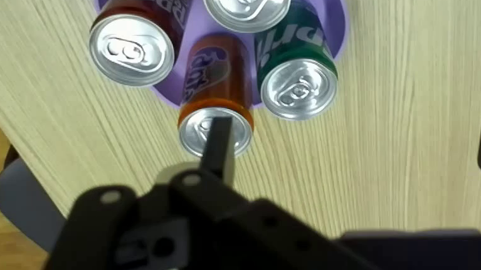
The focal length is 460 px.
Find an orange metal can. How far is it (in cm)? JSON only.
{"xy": [215, 97], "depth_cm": 33.0}
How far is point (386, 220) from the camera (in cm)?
56.4
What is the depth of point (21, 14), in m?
0.391
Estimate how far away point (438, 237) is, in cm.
9.9
